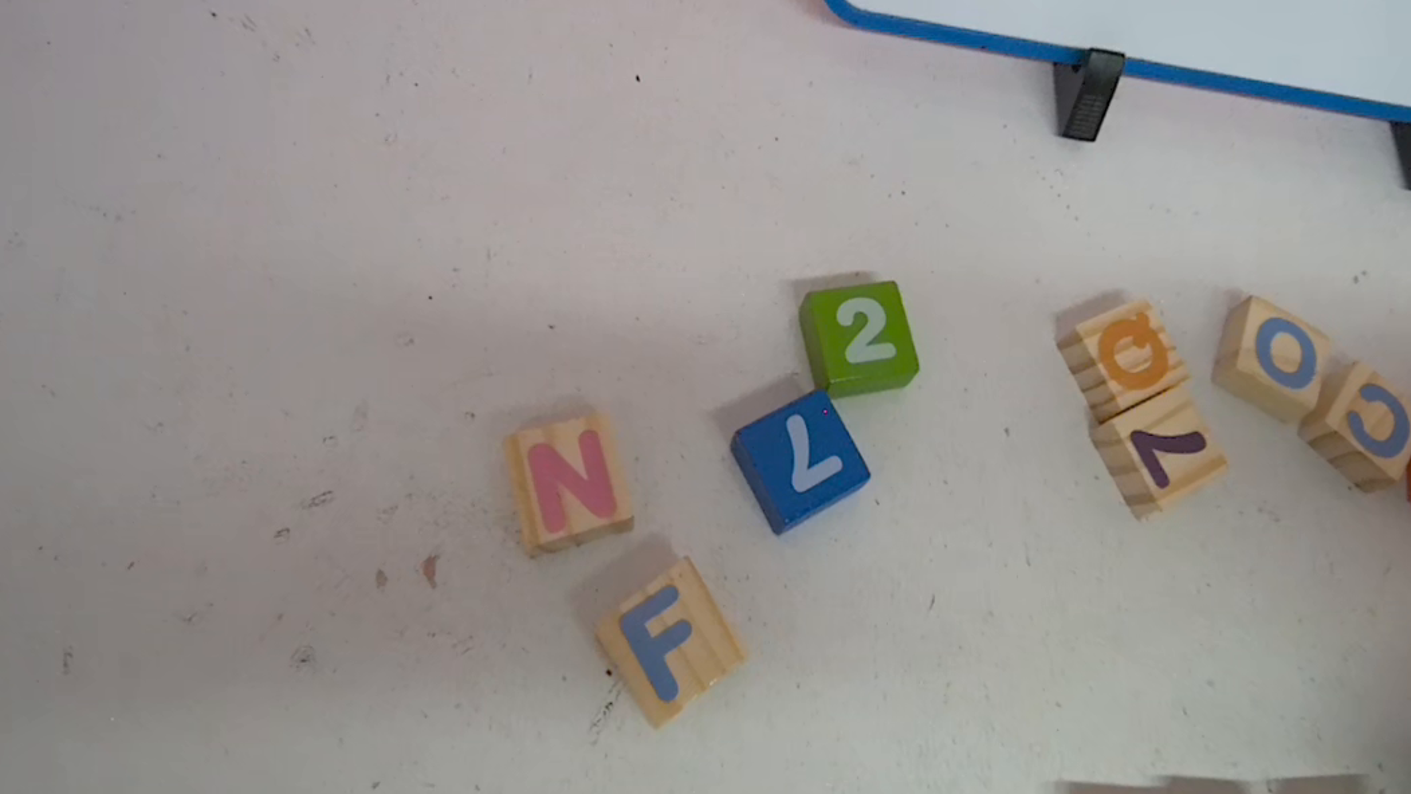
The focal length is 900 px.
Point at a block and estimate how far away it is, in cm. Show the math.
Pixel: (798, 459)
Opposite edges: (750, 486), (849, 435)
Apparent span = √((849 − 750)² + (486 − 435)²) = 111 px
Actual span ≈ 3.2 cm
Distance = focal length × actual span / apparent span = 900 × 3.2 / 111 = 25.9 cm
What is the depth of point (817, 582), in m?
0.26
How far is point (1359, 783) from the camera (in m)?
0.27
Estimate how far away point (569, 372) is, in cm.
26.5
